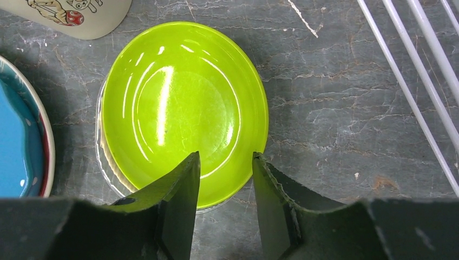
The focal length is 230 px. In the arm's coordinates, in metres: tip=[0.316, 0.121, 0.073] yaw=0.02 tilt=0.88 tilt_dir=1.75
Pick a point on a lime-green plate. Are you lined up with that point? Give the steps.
Lime-green plate: pixel (185, 105)
Where the gripper would land if lowered straight down: (235, 150)
Offset right in the picture ≈ -0.045 m
Offset up in the picture ≈ 0.037 m
Picture right, in the arm's axes = (cos(yaw), sin(yaw)) = (cos(0.02), sin(0.02)) = (1.000, 0.020)
Picture up, in the arm's axes = (-sin(yaw), cos(yaw)) = (-0.020, 1.000)
Move = offset right × picture right + offset up × picture up = -0.045 × (1.000, 0.020) + 0.037 × (-0.020, 1.000) = (-0.046, 0.036) m
New position = tip + move = (0.316, 0.121) + (-0.046, 0.036) = (0.270, 0.157) m
Distance to move = √((-0.046)² + 0.036²) = 0.058 m
Lined up (within 0.02 m)? 0.058 ≥ 0.02, so no
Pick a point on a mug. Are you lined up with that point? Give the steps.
Mug: pixel (85, 19)
Where the gripper would land if lowered straight down: (235, 150)
Offset right in the picture ≈ -0.129 m
Offset up in the picture ≈ 0.111 m
Picture right, in the arm's axes = (cos(yaw), sin(yaw)) = (cos(0.02), sin(0.02)) = (1.000, 0.020)
Picture up, in the arm's axes = (-sin(yaw), cos(yaw)) = (-0.020, 1.000)
Move = offset right × picture right + offset up × picture up = -0.129 × (1.000, 0.020) + 0.111 × (-0.020, 1.000) = (-0.131, 0.108) m
New position = tip + move = (0.316, 0.121) + (-0.131, 0.108) = (0.185, 0.229) m
Distance to move = √((-0.131)² + 0.108²) = 0.170 m
Lined up (within 0.02 m)? 0.170 ≥ 0.02, so no
